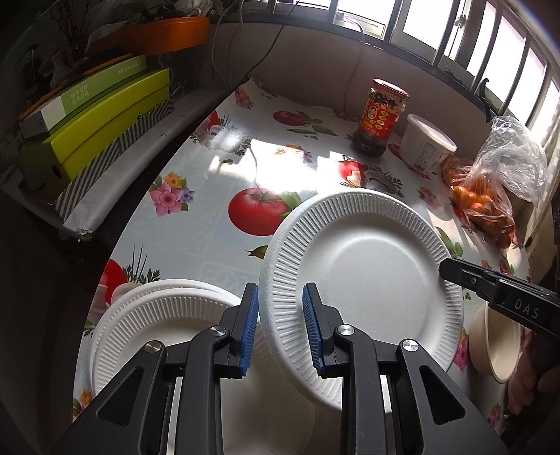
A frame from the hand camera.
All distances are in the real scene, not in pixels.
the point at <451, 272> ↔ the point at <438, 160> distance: 293 mm.
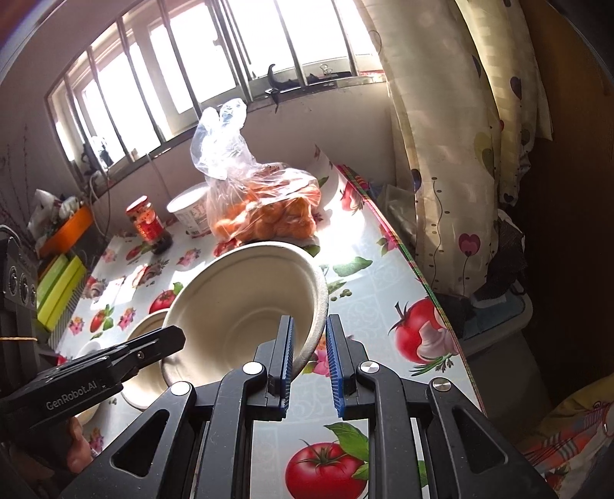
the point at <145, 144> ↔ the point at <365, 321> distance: 751 mm.
